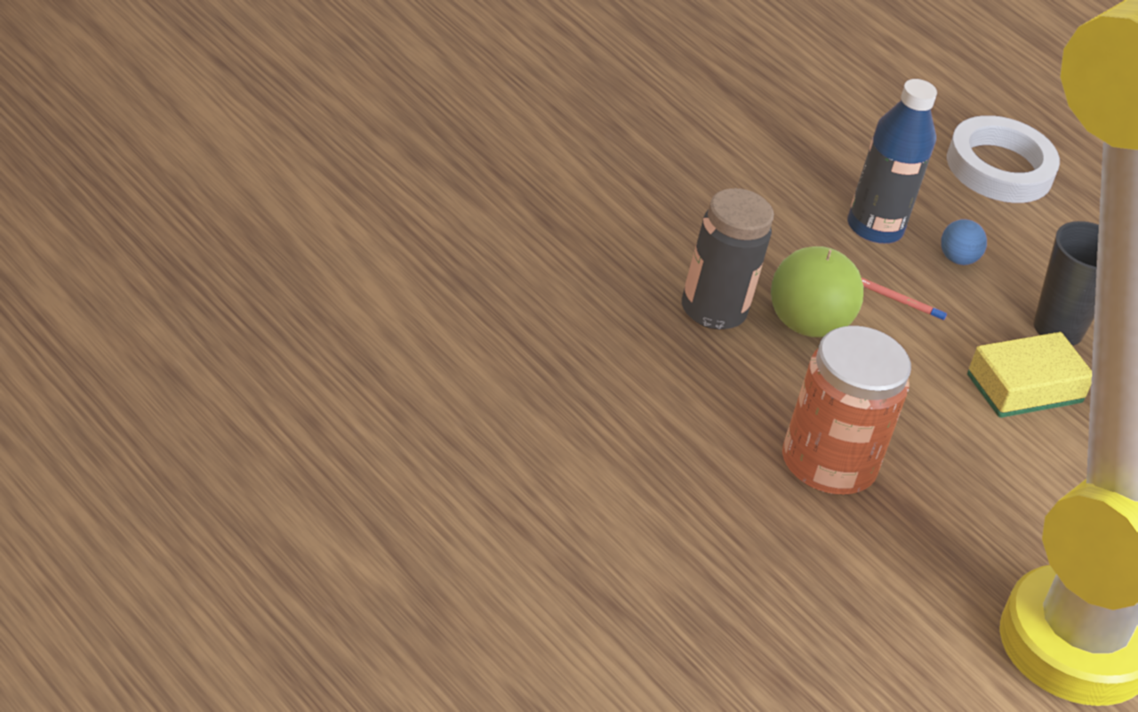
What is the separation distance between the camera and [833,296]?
217.1cm

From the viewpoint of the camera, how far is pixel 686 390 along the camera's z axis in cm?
213.9

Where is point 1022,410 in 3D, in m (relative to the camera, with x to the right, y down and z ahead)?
(0.400, 0.048, 2.190)

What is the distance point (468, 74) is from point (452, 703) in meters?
0.796

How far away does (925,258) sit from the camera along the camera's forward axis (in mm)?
2337

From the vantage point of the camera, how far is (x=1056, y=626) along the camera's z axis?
1946 mm

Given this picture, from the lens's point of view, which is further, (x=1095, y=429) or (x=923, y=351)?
(x=923, y=351)

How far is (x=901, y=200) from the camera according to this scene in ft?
7.578

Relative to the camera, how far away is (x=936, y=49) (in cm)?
260.8

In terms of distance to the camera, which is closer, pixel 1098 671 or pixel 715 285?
pixel 1098 671

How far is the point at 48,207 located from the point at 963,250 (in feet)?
2.739

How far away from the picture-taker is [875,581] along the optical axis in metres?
2.007

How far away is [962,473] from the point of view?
2.123 metres

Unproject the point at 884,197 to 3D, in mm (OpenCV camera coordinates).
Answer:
(293, -147, 2307)

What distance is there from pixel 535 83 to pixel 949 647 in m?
0.761

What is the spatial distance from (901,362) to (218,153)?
2.190 ft

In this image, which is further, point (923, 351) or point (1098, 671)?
point (923, 351)
